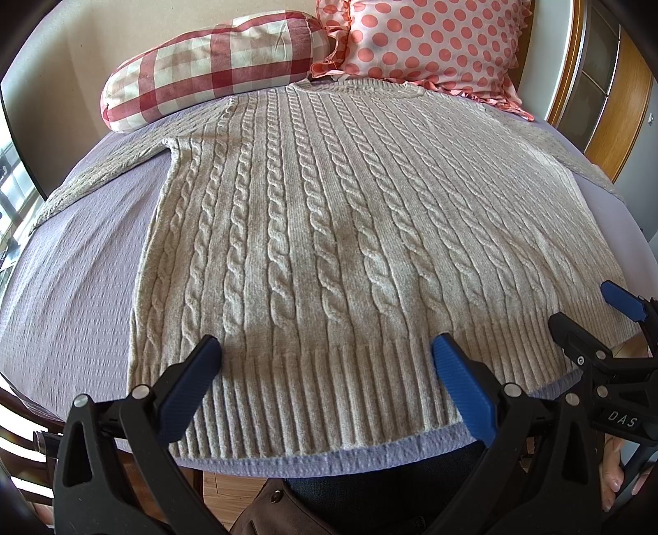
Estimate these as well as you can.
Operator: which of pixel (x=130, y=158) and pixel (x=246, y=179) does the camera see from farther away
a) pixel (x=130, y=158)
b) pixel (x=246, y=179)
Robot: a
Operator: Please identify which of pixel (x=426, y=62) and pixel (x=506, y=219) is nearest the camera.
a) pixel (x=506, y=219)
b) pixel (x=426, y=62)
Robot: a
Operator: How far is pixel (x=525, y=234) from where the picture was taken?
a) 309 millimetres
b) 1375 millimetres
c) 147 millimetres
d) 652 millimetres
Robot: c
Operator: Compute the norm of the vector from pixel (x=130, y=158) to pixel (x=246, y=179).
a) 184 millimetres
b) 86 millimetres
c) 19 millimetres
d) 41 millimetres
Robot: a
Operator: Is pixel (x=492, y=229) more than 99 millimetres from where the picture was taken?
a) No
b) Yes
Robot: b
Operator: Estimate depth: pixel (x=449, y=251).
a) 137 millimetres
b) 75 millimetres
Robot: a
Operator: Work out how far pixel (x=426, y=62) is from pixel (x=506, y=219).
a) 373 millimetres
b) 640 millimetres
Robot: a
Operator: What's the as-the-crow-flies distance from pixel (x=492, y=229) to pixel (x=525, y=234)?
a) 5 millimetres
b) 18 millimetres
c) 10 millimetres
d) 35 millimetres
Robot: d
